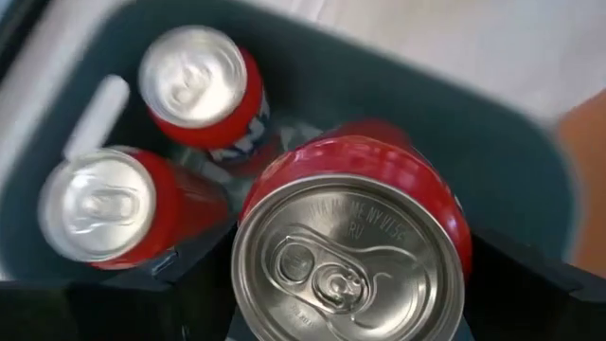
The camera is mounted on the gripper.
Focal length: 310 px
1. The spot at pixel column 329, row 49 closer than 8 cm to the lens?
no
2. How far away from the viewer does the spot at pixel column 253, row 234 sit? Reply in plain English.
8 cm.
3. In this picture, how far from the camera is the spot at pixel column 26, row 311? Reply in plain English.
I'd say 4 cm.
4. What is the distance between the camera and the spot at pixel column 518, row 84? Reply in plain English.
About 30 cm from the camera.
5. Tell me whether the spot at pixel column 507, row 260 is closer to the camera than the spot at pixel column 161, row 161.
yes
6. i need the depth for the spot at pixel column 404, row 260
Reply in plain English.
It's about 8 cm away.
